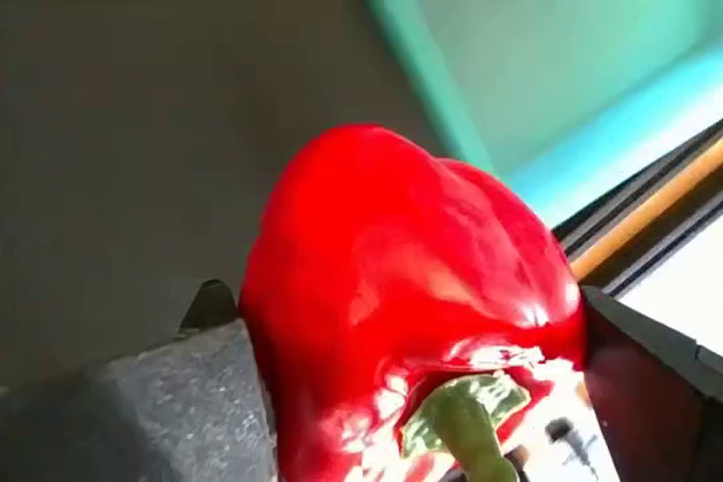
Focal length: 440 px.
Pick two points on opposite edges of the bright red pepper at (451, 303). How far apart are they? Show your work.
Actual size ≈ 6.8 cm
Opposite edges: (241, 303), (581, 303)
Apparent size = 581 − 241 = 340 px
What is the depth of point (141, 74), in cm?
20.1
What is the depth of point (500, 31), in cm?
22.9
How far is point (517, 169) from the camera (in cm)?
25.7
